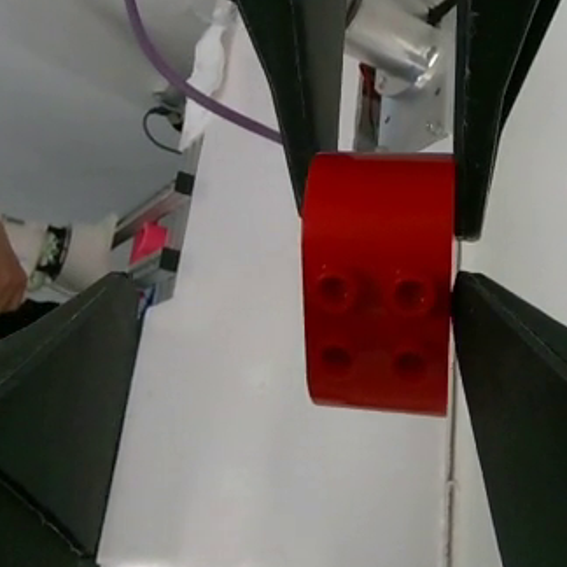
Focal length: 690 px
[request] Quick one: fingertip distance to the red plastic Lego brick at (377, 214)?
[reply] 1.0 inches
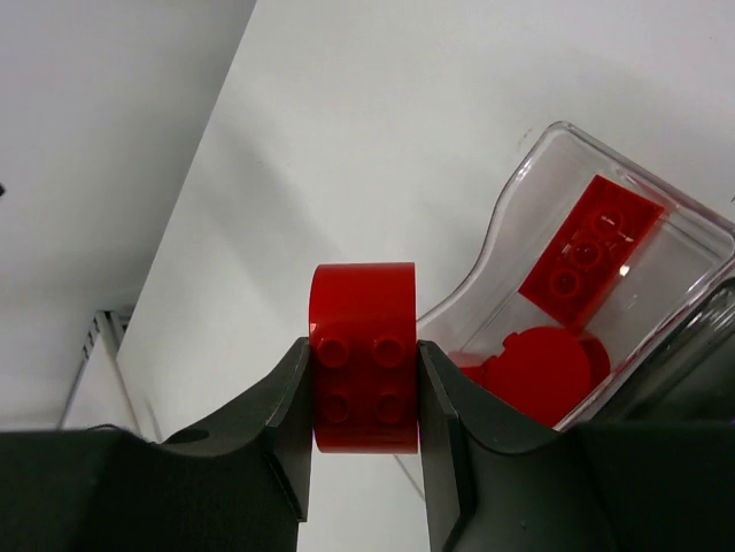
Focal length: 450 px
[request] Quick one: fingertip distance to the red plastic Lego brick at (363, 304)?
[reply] 0.9 inches
